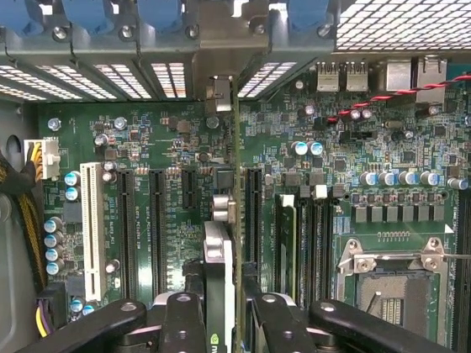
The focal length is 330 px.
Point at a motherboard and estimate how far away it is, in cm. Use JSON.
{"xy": [350, 201], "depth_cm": 21.8}
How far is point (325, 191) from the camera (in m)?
0.199
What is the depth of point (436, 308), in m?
0.224
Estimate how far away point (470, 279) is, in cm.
22.3
